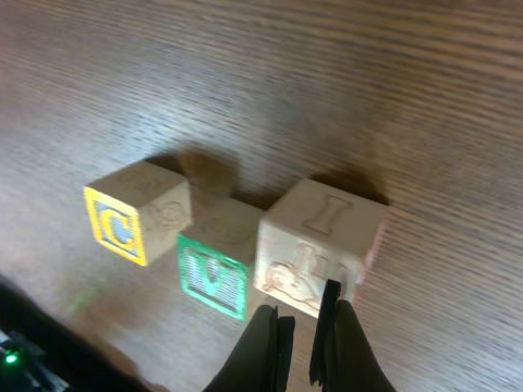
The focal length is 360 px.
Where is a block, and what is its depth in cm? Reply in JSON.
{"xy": [137, 199], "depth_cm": 13.7}
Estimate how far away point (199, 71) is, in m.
0.127
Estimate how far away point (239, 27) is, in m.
0.112
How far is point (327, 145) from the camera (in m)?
0.115
